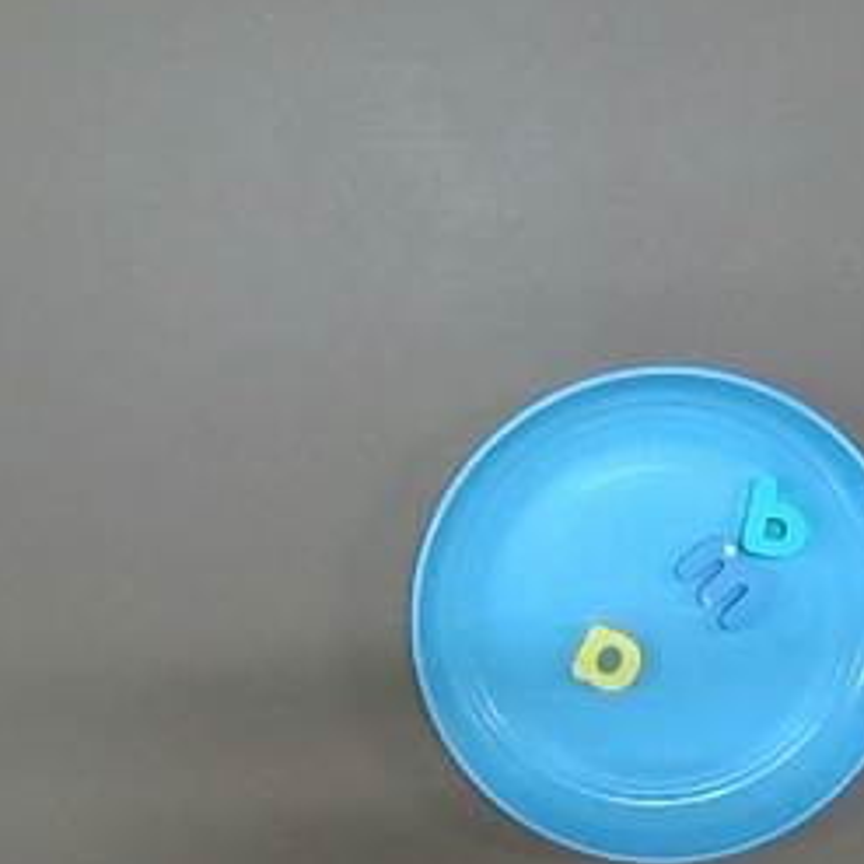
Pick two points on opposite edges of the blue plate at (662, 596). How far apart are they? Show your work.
Real size ≈ 19.5 cm
Edge pixels: (666, 369), (666, 862)
Size in the image = 862 − 369 = 493 px
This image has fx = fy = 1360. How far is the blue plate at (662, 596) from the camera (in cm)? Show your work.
Distance from the camera = focal length × real size ÷ size in the image = 1360 × 19.5 ÷ 493 = 53.8 cm
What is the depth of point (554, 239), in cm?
53.6
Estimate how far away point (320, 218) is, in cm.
53.6
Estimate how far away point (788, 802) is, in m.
0.539
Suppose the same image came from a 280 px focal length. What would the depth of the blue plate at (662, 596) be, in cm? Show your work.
Distance from the camera = focal length × real size ÷ size in the image = 280 × 19.5 ÷ 493 = 11.1 cm
